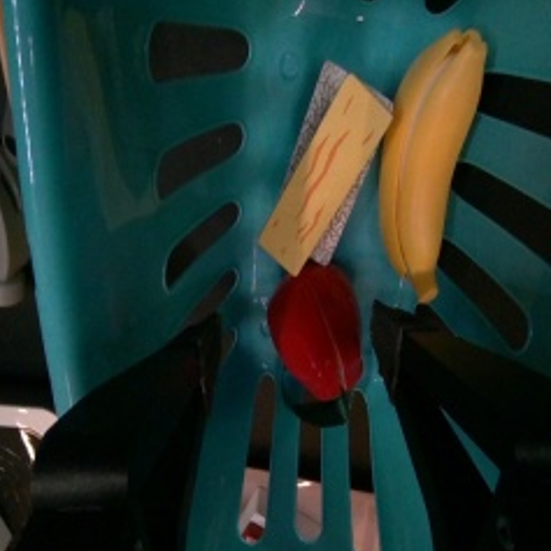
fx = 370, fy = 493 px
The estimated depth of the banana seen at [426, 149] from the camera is 16.3 cm.
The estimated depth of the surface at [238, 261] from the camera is 21.8 cm.
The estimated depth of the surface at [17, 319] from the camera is 24.9 cm.
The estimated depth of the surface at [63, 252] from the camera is 9.3 cm.
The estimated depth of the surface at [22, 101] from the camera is 7.8 cm.
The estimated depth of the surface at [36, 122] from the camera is 8.0 cm.
